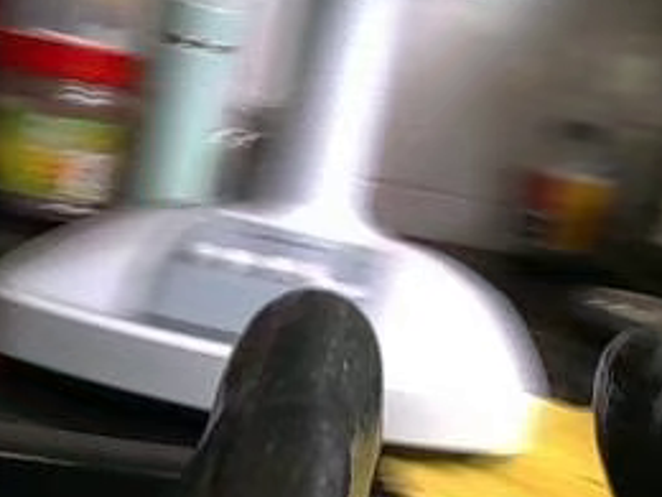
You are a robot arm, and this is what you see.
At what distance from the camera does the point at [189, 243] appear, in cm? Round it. 49 centimeters
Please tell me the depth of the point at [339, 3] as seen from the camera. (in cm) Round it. 52 centimeters
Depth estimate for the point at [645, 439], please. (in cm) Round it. 8 centimeters
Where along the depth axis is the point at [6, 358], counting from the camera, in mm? 447 millimeters
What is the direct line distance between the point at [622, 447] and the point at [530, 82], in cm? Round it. 77 centimeters
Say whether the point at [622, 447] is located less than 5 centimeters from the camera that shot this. no
